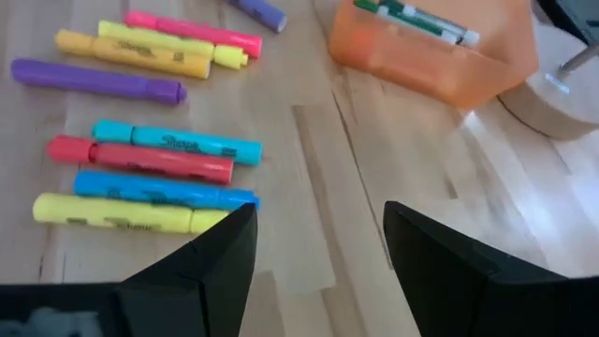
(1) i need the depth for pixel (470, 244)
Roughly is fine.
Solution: ~7 cm
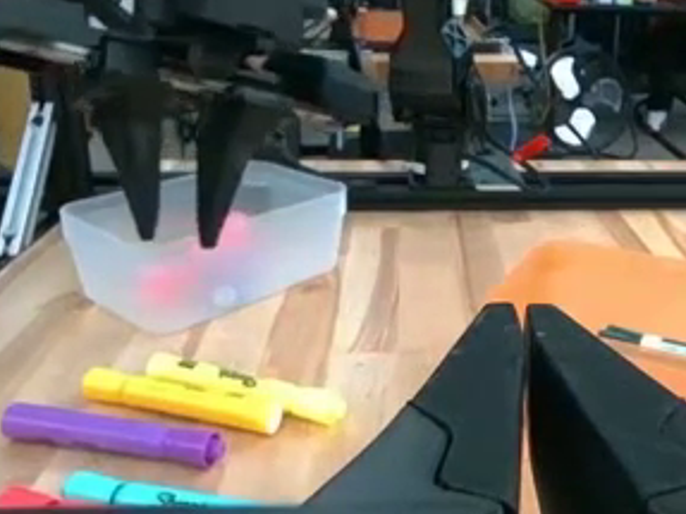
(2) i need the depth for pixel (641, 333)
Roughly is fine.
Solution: ~48 cm
